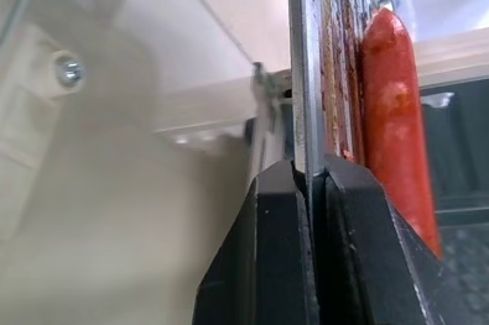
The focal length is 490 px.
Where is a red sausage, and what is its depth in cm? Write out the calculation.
Location: (396, 152)
Endpoints: (366, 139), (422, 131)
Size in the image = √((422 − 366)² + (139 − 131)²) = 57 px
Physical size ≈ 1.7 cm
Distance = focal length × physical size / size in the image = 490 × 1.7 / 57 = 14.6 cm
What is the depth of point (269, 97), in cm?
26.3
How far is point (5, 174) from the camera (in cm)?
18.0
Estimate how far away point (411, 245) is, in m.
0.07
